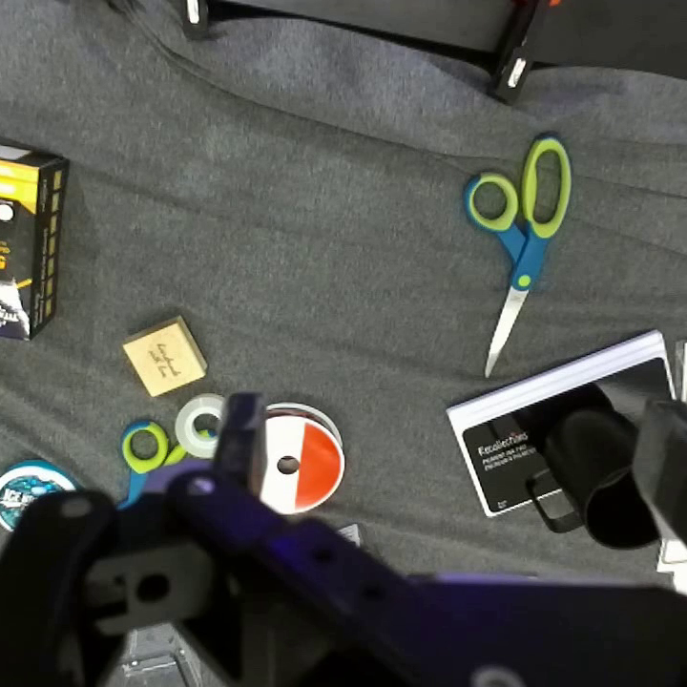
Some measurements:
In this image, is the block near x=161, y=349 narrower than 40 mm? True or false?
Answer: false
